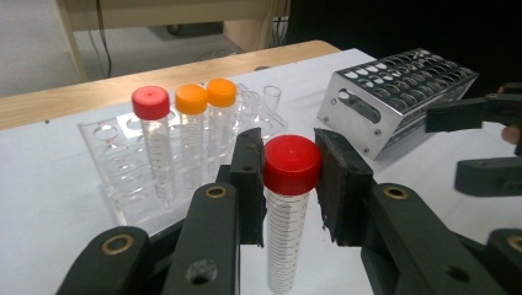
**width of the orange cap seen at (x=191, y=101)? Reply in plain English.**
Something like 2.0 centimetres.

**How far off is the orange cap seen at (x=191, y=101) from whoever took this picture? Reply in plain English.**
Estimated at 16.8 centimetres.

